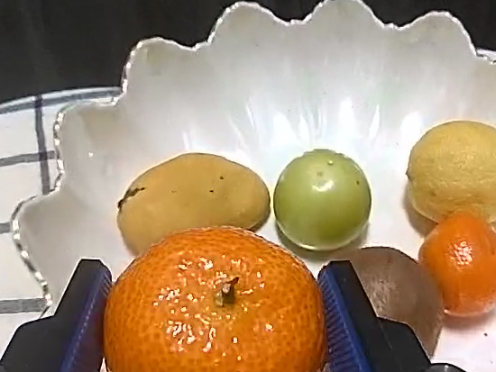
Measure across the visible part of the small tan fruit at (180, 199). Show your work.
Physical size: about 7.6 cm
Edges: (117, 214), (263, 181)
Size in pixels = sqrt((263 - 117)^2 + (214 - 181)^2) = 150 px
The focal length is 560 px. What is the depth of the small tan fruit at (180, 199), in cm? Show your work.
Depth = focal length * physical size / size in pixels = 560 * 7.6 / 150 = 28.4 cm
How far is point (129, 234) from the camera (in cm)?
25.1
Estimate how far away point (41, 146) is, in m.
0.352
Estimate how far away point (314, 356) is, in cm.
9.8
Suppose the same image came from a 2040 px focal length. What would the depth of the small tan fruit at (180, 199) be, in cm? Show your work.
Depth = focal length * physical size / size in pixels = 2040 * 7.6 / 150 = 103.4 cm
